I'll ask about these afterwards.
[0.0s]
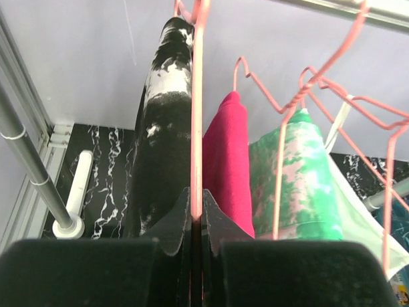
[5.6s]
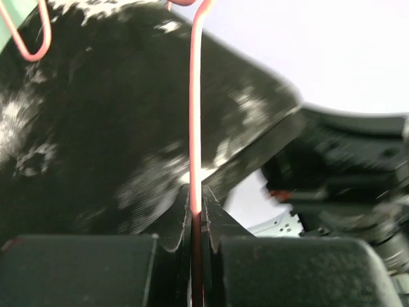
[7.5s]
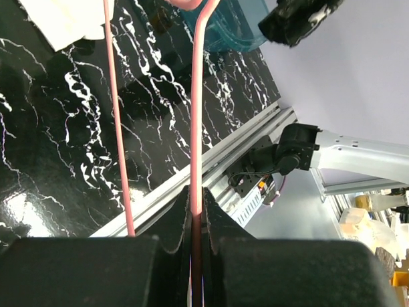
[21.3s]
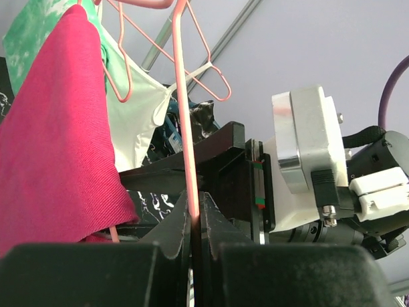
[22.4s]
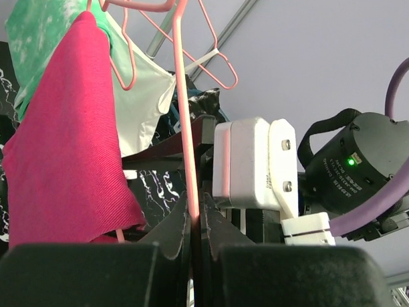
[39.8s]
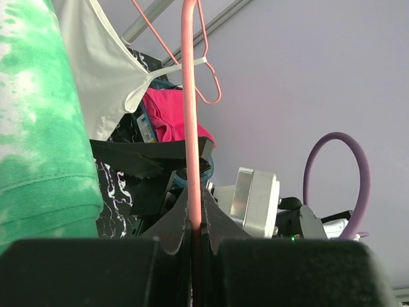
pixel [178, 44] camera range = 41.1 inches.
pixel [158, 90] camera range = 31.6 inches.
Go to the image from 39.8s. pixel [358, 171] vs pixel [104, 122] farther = Pixel [358, 171].
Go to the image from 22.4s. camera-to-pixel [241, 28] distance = 40.6 inches.
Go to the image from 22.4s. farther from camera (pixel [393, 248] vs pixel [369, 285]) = Pixel [393, 248].
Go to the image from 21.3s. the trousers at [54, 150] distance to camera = 8.2 inches.
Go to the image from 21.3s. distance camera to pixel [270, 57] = 38.1 inches.
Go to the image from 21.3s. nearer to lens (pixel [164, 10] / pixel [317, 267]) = Pixel [317, 267].
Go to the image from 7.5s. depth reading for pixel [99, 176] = 13.8 inches.
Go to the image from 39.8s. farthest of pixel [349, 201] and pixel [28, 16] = Pixel [349, 201].
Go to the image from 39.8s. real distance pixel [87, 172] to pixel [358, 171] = 32.0 inches.
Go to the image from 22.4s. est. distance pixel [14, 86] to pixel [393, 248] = 44.2 inches.
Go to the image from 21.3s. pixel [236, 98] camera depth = 42.4 inches.
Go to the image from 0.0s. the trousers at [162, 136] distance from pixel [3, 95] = 5.8 inches.
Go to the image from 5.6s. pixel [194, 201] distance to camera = 4.5 inches.
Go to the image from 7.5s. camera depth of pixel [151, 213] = 15.4 inches.
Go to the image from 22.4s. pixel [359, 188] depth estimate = 6.4 inches.
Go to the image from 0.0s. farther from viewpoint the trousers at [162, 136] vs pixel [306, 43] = Pixel [306, 43].
